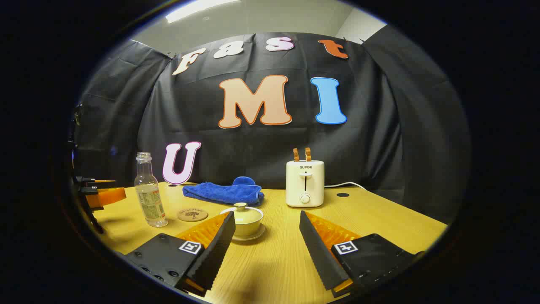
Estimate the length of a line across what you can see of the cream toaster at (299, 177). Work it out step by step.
True size ~ 12.6 cm
Edge pixels: (285, 177), (324, 177)
Apparent size = 324 - 285 = 39 px
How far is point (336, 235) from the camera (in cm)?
8.6
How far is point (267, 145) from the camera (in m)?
0.68
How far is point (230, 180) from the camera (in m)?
0.73
